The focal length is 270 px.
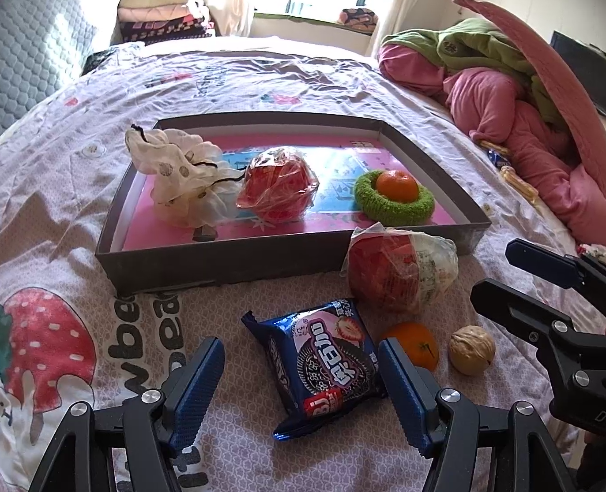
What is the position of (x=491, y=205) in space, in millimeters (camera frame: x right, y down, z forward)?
(261, -63, 311)

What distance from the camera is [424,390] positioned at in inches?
2.91

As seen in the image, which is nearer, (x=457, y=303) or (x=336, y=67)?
(x=457, y=303)

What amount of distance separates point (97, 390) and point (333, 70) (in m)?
0.861

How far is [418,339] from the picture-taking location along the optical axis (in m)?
0.136

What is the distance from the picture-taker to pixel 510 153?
0.495 m

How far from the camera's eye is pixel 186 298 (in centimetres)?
14.7

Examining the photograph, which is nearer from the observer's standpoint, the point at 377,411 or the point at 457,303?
the point at 377,411

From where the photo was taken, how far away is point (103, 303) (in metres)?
0.131

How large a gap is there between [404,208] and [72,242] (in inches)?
10.98

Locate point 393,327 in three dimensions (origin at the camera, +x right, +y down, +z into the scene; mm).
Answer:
(53, 47, 148)

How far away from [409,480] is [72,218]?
1.043 feet

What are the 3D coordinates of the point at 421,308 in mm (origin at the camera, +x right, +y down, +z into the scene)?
(66, 34, 140)

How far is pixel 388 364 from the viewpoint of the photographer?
3.92 inches

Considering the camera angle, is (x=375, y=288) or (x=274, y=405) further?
(x=375, y=288)

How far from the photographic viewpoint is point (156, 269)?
14.1cm

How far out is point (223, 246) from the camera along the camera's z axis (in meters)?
0.143

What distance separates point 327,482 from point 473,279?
0.637 ft

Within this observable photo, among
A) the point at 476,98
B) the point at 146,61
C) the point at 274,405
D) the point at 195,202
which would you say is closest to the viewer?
the point at 274,405

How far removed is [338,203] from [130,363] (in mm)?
198

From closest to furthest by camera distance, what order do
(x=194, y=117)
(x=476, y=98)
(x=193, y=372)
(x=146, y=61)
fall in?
(x=193, y=372), (x=194, y=117), (x=476, y=98), (x=146, y=61)

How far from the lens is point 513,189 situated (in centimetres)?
35.8

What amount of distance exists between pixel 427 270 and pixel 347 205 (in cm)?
11.3
